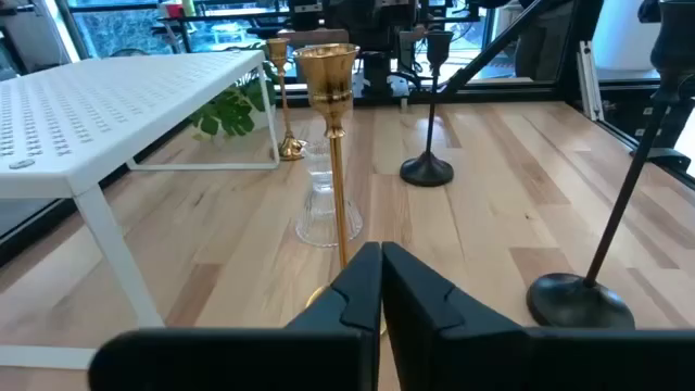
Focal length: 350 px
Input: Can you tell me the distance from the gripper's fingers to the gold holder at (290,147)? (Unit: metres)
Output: 0.443 m.
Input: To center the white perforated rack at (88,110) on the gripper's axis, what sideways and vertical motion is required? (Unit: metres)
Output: Left by 0.196 m / up by 0.030 m.
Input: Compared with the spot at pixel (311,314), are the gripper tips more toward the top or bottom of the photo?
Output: Top.
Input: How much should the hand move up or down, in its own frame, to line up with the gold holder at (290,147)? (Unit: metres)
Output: Down by 0.053 m.
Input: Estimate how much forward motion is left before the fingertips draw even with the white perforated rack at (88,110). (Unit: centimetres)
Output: 15.5 cm.
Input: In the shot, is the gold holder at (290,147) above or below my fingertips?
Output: Above.
